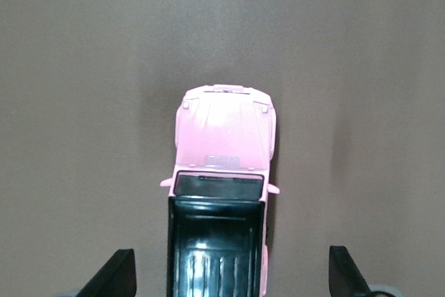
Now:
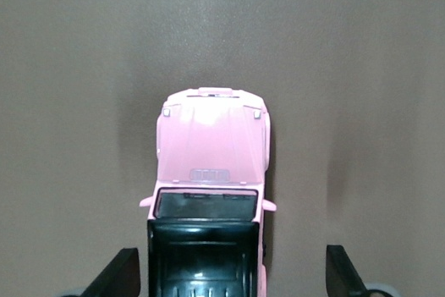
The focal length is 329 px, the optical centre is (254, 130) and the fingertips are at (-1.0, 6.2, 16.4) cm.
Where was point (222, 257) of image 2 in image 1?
[232, 230]
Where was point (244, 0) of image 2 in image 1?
[255, 8]
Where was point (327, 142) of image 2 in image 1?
[326, 136]
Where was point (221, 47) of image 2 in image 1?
[233, 49]
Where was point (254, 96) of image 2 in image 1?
[262, 94]
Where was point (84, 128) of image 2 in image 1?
[108, 118]
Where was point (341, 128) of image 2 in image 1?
[339, 123]
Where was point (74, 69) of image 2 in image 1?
[101, 65]
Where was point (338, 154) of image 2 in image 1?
[336, 147]
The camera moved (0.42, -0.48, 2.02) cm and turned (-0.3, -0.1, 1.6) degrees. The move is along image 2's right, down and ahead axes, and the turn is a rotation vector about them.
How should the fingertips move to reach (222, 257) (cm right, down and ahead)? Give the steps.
In image 1: (232, 230)
Lens distortion: small
Corrected for the turn = (232, 230) rotated by (0.3, 0.1, -1.6) degrees = (235, 229)
Parallax in y = 229 - 257 = -28 px
Pixels from centre = 229 - 130 = 99 px
Depth = (focal length · move down - pixels from centre · move ahead) / parallax = (329 · (-0.48) - 99 · 2.02) / (-28) = (-157.92 - 199.98) / (-28) = -357.9 / (-28) = 12.8 cm
Right of the camera = (x - centre x) · depth / focal length = (222 - 254) · 12.8 / 329 = -1.2 cm
Down from the camera = (y - centre y) · depth / focal length = (257 - 130) · 12.8 / 329 = 4.9 cm
From the fingertips = (right, down, depth) - fingertips = (-1.2, 4.9, 12.8) - (-1.0, 6.2, 16.4) = (-0.2, -1.3, -3.6) cm
Would closing now pinch that exact spot? maybe
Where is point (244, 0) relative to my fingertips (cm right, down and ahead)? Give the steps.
In image 1: (255, 8)
Lens distortion: small
Corrected for the turn = (255, 8) rotated by (0.3, 0.1, -1.6) degrees = (252, 6)
Parallax in x = 252 - 244 = 8 px, too small to triangulate
Depth ≈ 16.5 cm
Right of the camera = (x - centre x) · depth / focal length = (244 - 254) · 16.5 / 329 = -0.5 cm
Down from the camera = (y - centre y) · depth / focal length = (0 - 130) · 16.5 / 329 = -6.5 cm
From the fingertips = (right, down, depth) - fingertips = (-0.5, -6.5, 16.5) - (-1.0, 6.2, 16.4) = (0.5, -12.7, 0.1) cm
Would closing now pinch that exact spot? no
